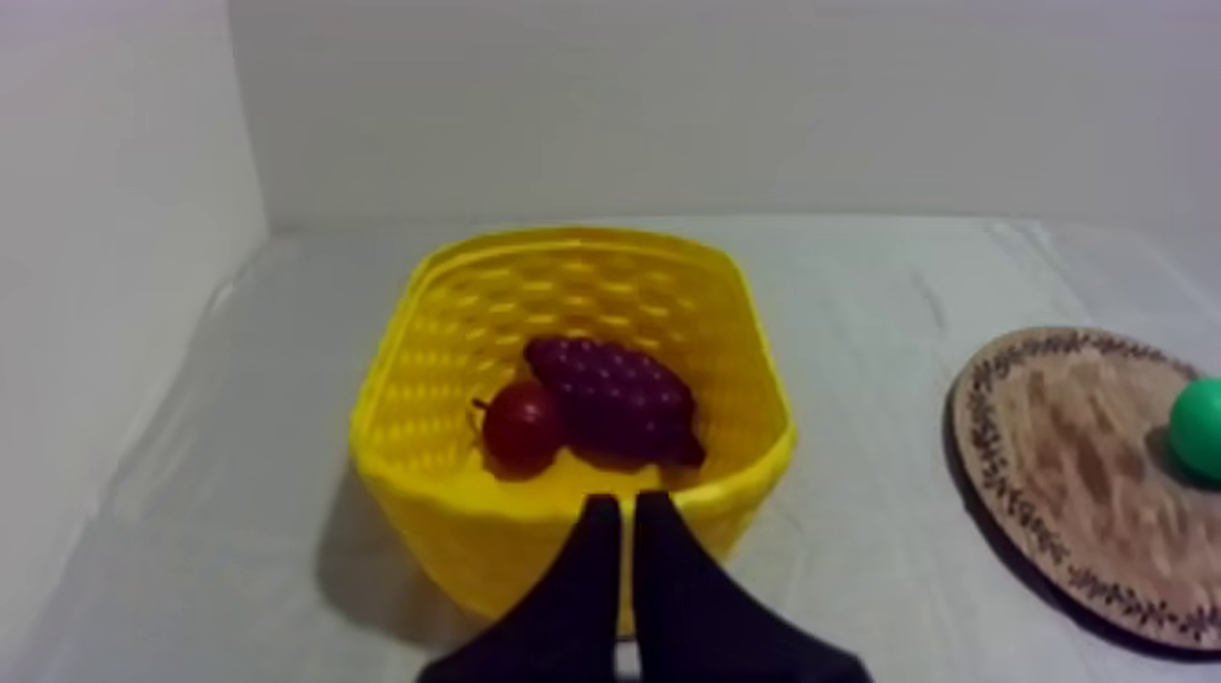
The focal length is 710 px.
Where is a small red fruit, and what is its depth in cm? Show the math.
Position in the image: (520, 422)
Edges: (507, 387), (536, 475)
Span in the image = sqrt((536 - 507)^2 + (475 - 387)^2) = 93 px
Real span: about 5.3 cm
Distance from the camera = focal length * real span / span in the image = 710 * 5.3 / 93 = 40.5 cm
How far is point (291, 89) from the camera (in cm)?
63.8
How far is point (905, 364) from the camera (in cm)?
49.2
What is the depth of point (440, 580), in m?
0.300
